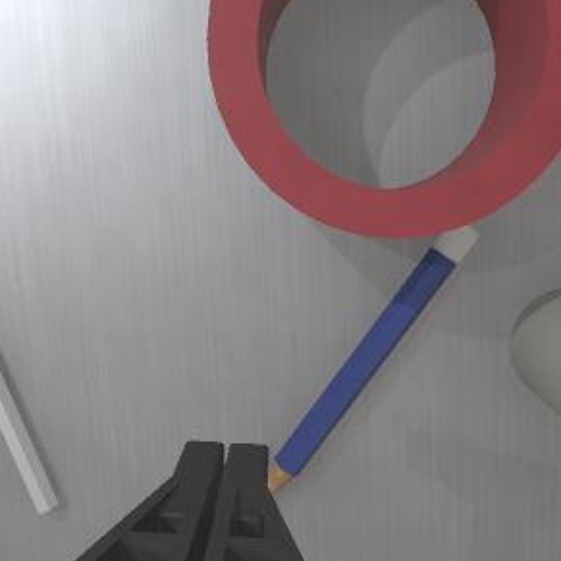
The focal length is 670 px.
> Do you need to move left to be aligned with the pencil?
No.
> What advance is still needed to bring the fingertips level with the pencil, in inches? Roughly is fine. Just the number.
3
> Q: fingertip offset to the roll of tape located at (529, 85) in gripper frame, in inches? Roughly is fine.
3 right; 4 up; 2 forward
